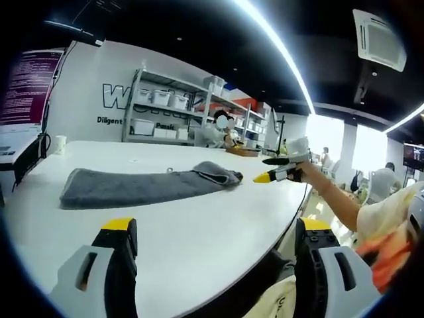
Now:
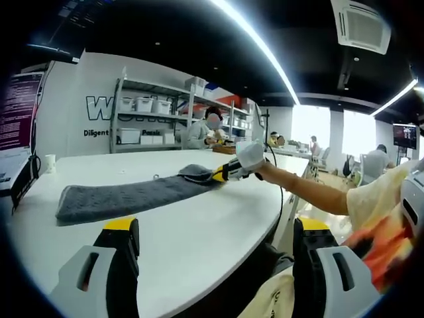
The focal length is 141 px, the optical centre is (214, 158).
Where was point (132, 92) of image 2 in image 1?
[150, 84]
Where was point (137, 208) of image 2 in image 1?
[150, 199]
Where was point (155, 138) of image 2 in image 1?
[169, 132]
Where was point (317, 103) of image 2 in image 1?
[332, 115]
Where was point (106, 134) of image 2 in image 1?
[119, 123]
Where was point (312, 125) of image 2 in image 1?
[325, 136]
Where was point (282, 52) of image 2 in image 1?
[302, 59]
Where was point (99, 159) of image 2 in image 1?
[111, 147]
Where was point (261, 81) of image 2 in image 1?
[279, 87]
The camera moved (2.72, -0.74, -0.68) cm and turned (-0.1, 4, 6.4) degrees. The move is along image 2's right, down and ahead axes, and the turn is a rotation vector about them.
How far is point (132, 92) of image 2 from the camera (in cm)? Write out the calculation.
Match in image 1: (150, 84)
Lens distortion: too large to triangulate
Estimated depth ≈ 219.5 cm
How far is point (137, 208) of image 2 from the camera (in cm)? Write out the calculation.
Match in image 1: (150, 199)
Lens distortion: too large to triangulate
Estimated depth ≈ 28.0 cm
